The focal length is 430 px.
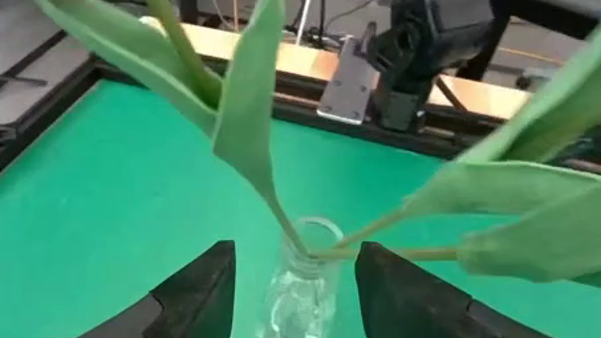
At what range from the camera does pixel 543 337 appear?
0.215ft

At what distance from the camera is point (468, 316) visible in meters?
0.070

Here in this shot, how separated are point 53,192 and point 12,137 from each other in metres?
0.083

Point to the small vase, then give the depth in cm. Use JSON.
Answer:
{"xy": [297, 309], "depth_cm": 27.4}

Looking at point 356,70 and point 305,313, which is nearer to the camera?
point 305,313

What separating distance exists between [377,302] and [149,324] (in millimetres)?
49

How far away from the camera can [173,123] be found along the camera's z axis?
1.554ft

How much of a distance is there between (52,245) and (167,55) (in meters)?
0.313

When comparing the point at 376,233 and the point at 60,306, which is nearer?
the point at 60,306

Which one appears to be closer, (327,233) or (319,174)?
(327,233)

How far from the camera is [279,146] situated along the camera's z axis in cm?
46.4

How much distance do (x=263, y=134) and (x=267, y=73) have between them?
2.2cm

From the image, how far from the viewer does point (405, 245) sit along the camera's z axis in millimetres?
386

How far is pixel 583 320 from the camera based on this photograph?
353mm

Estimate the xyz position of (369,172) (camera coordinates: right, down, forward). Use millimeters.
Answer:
(69, 4, 450)

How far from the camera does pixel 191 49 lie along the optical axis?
0.104 metres

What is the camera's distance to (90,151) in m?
0.428

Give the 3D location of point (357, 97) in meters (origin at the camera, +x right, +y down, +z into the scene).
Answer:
(0.064, -0.083, 0.511)
